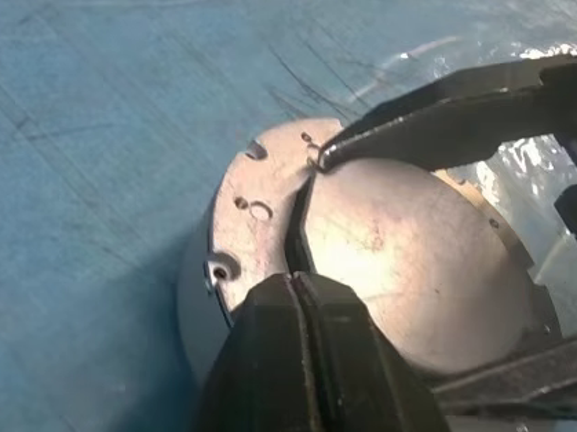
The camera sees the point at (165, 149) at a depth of 0.171 meters.
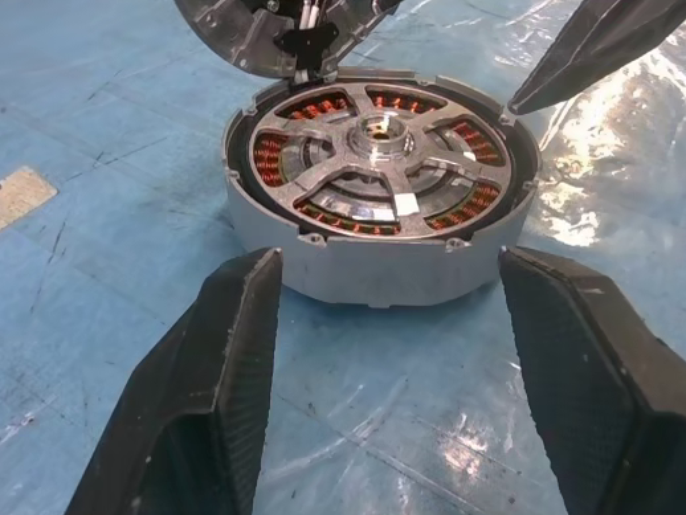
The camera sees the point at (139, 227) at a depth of 0.175 meters.
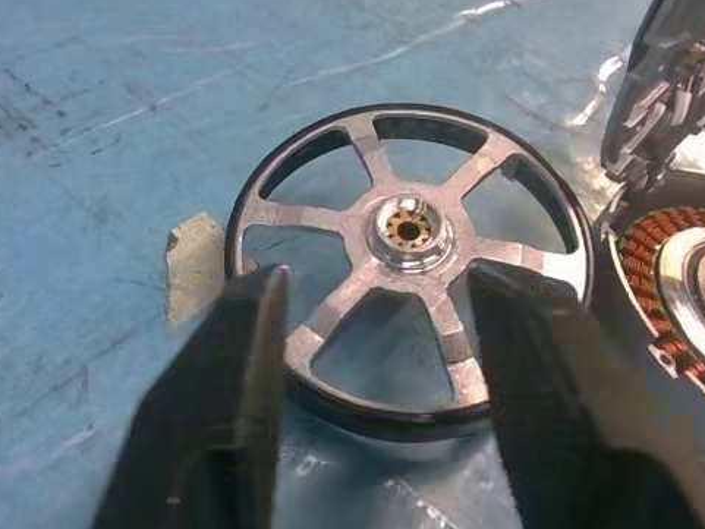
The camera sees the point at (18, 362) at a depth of 0.120 meters.
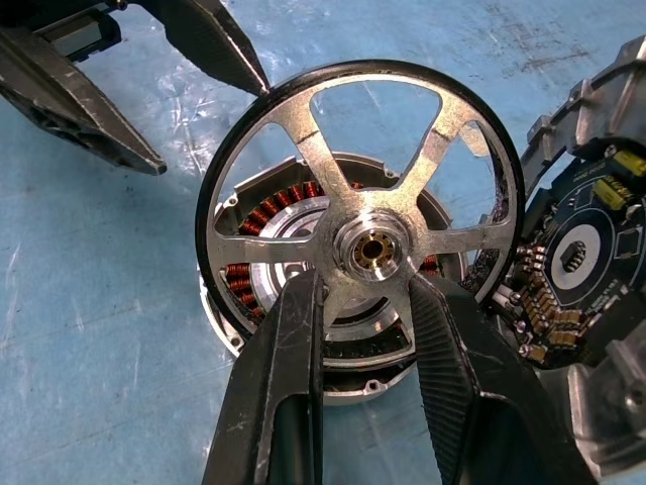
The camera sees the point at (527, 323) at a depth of 0.101 meters.
